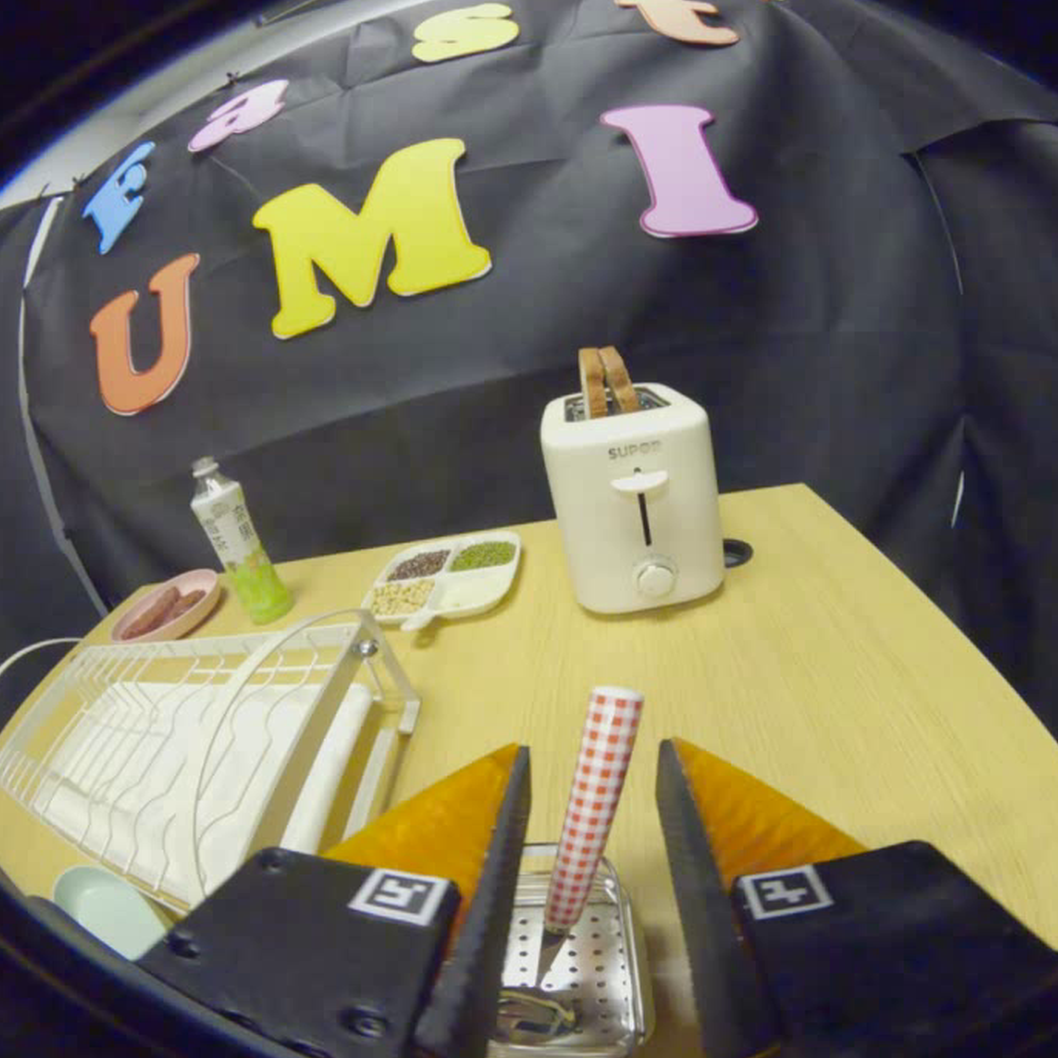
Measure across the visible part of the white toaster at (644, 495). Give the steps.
Physical span ≈ 11.1 cm
Edges: (556, 509), (716, 485)
Span in pixels = √((716 - 556)² + (509 - 485)²) = 162 px
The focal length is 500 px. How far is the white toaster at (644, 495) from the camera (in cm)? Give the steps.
Depth = focal length · physical span / span in pixels = 500 · 11.1 / 162 = 34.3 cm
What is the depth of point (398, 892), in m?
0.059
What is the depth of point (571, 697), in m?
0.323
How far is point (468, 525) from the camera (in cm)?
72.6
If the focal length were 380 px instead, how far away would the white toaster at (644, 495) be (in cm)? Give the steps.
Depth = focal length · physical span / span in pixels = 380 · 11.1 / 162 = 26.0 cm
